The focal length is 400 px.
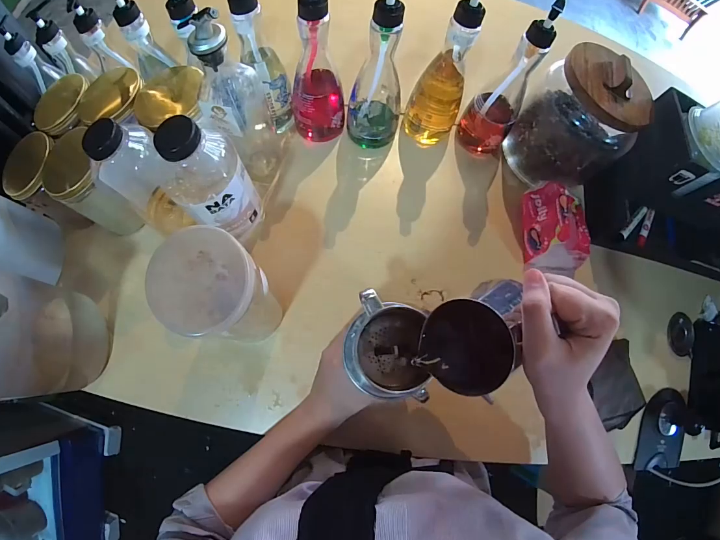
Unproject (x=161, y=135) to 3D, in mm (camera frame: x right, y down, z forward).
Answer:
(-170, -121, 301)

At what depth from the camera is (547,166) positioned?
1.622 ft

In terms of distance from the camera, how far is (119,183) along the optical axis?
0.391 meters

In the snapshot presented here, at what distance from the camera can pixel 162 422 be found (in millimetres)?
1328

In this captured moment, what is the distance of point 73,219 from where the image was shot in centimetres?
51.1

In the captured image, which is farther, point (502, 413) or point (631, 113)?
point (502, 413)

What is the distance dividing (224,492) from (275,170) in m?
0.417

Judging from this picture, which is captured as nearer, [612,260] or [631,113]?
[631,113]

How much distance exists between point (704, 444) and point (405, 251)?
67.6 cm

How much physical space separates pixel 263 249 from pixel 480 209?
303 mm

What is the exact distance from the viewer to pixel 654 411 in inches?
19.24

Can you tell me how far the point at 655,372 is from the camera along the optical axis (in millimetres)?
504

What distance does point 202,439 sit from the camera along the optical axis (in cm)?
134.7

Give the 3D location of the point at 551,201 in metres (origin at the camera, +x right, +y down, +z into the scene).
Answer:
(0.257, -0.099, 0.493)

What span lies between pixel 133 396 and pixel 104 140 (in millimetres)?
345

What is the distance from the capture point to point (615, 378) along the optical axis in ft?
1.585

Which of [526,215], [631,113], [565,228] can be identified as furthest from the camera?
[526,215]

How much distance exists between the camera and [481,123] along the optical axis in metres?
0.513

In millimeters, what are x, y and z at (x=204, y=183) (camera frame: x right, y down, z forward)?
(-145, -84, 351)

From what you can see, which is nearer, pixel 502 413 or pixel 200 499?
pixel 200 499

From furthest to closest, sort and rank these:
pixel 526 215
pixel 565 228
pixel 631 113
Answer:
pixel 526 215, pixel 565 228, pixel 631 113

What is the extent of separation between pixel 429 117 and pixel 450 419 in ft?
1.296

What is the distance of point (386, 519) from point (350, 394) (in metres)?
0.188
